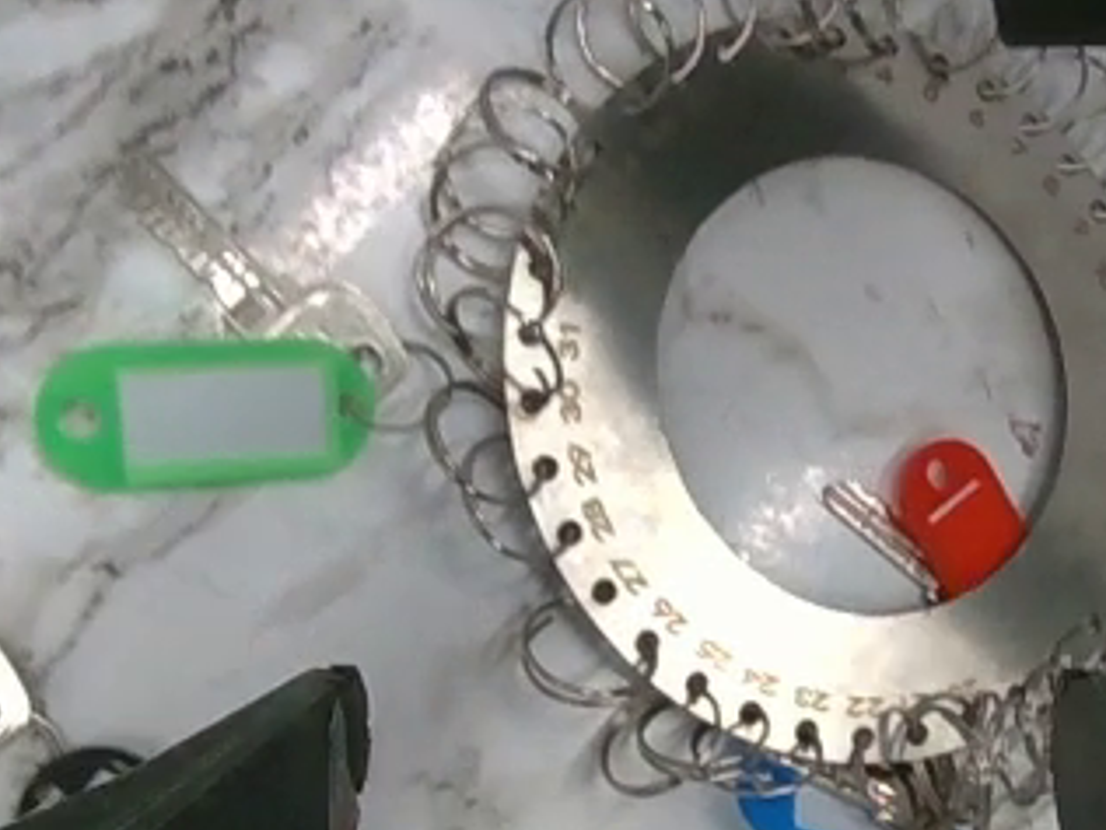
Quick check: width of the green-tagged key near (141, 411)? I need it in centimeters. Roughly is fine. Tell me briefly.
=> In reality, the green-tagged key near (141, 411) is 2 cm wide.
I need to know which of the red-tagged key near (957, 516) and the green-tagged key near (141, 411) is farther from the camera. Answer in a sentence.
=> Given the red-tagged key near (957, 516) and the green-tagged key near (141, 411), the farther one from the lens is the red-tagged key.
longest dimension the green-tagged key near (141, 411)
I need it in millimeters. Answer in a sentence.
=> From one end to the other, the green-tagged key near (141, 411) is roughly 49 mm.
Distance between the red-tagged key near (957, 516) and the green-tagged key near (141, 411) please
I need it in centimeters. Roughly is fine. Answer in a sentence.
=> As the crow flies, the red-tagged key near (957, 516) to the green-tagged key near (141, 411) is 14 cm.
